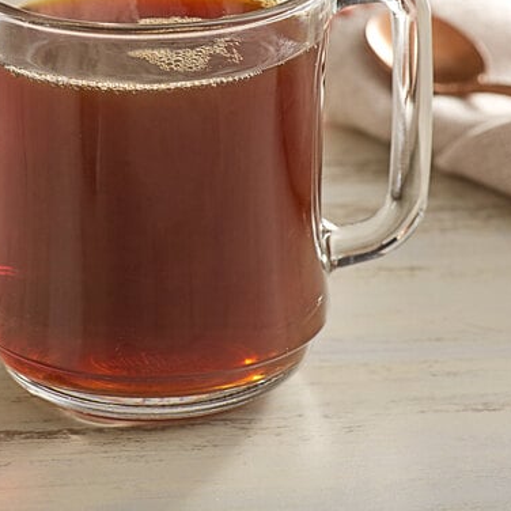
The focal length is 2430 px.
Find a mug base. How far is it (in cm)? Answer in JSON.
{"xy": [147, 405], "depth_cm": 51.9}
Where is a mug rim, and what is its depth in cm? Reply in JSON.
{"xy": [144, 27], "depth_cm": 49.0}
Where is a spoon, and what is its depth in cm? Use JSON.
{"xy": [453, 63], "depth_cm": 68.5}
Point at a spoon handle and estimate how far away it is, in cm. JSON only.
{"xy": [500, 91], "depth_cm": 67.1}
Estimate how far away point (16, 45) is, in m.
0.508
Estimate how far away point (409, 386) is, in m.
0.549
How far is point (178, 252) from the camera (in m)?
0.506
